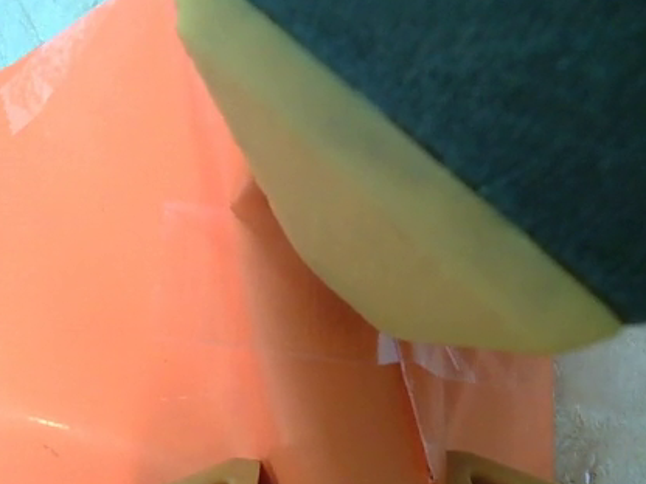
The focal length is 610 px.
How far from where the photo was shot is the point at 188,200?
10.8 cm

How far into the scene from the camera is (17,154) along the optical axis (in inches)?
5.69

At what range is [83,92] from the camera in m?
0.14

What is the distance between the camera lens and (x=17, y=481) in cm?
12.0

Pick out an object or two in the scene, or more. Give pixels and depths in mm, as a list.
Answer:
- paper [41, 266]: 130 mm

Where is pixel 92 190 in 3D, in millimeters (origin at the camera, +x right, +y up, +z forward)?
(-48, 11, 128)

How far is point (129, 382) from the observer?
110mm

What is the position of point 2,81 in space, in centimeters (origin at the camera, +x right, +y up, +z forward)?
(-8.1, 4.1, 15.6)

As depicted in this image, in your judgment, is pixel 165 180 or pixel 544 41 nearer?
pixel 544 41

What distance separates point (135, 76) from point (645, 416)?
0.412 ft

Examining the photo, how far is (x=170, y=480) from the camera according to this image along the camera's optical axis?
0.10 m

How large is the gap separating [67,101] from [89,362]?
2.39 inches

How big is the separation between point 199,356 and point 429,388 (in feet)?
0.14

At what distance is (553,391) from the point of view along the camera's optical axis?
133 millimetres

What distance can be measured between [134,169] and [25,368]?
46 millimetres

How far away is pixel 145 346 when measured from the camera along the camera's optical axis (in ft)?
0.36

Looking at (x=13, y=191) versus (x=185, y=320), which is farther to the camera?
(x=13, y=191)

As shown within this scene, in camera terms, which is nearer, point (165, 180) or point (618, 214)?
point (618, 214)
